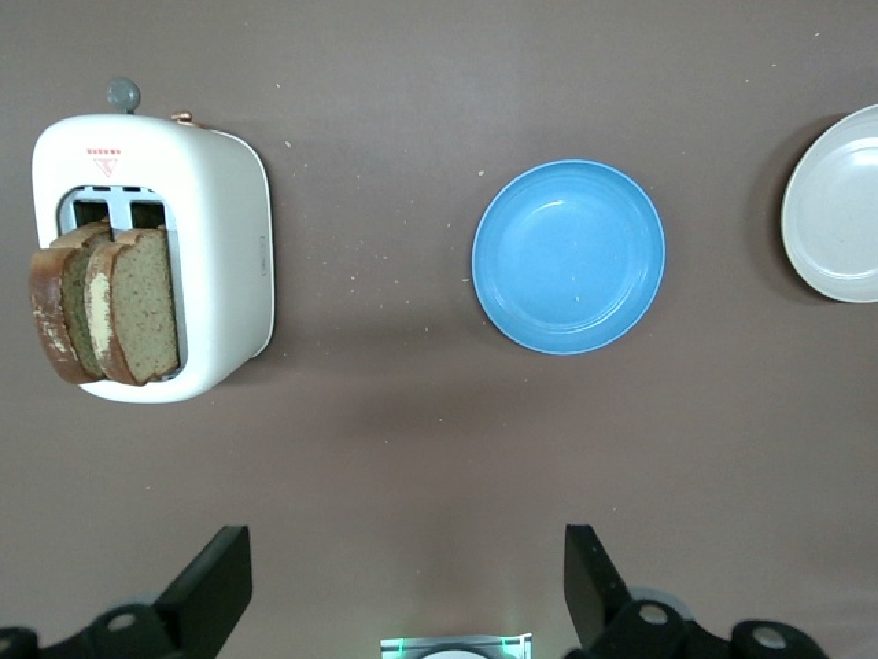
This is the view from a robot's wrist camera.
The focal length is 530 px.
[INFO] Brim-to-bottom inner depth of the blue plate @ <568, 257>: 1.6cm
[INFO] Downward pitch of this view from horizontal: 76 deg
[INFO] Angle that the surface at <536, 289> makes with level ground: 2 deg
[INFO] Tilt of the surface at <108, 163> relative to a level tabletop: 3 deg
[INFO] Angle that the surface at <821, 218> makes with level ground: 2 deg
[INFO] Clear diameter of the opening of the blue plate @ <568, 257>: 18.7cm
